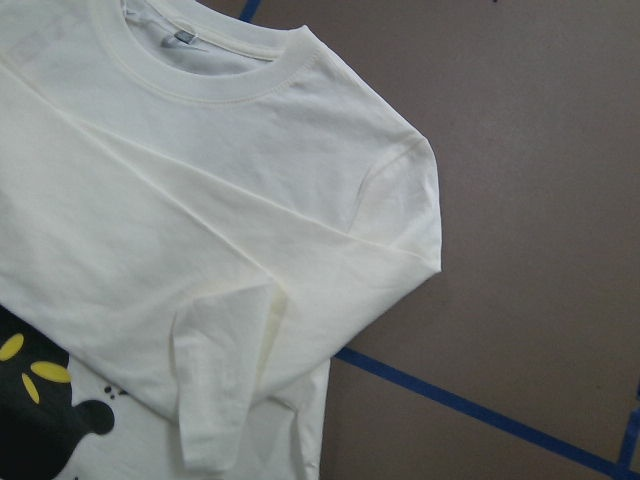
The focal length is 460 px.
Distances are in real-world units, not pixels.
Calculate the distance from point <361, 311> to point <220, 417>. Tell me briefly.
Somewhere around 124 mm.

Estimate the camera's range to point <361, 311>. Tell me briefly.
Depth: 338 mm.

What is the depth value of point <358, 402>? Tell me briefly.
About 334 mm from the camera.

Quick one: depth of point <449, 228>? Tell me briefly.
Maybe 361 mm.

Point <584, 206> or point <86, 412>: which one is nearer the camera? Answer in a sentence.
It's point <86, 412>.

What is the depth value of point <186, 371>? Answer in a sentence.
The camera is 327 mm from point <186, 371>.

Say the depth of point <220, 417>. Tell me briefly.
Close to 323 mm.

